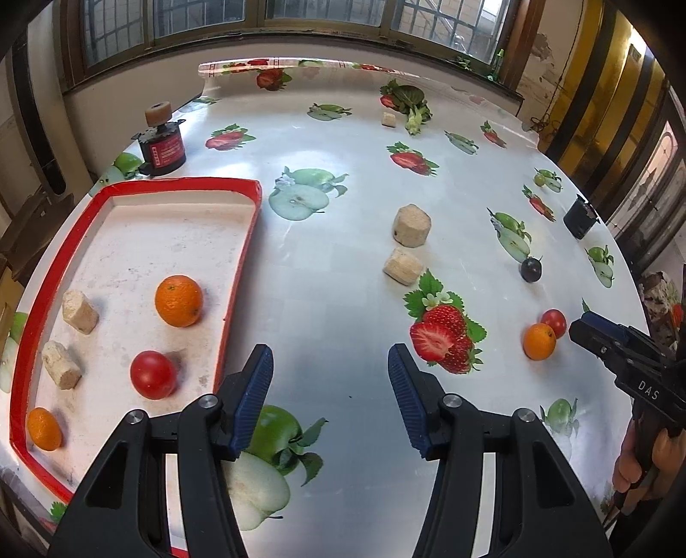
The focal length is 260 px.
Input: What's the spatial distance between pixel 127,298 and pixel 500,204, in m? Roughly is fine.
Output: 0.47 meters
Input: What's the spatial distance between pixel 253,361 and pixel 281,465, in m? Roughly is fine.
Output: 0.09 meters
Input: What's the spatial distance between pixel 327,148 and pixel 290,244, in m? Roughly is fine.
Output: 0.18 meters
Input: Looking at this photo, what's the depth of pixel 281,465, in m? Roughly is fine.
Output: 0.13 meters
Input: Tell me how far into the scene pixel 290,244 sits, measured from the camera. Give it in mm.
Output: 227 millimeters
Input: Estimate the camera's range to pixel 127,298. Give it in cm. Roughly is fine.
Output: 17 centimeters
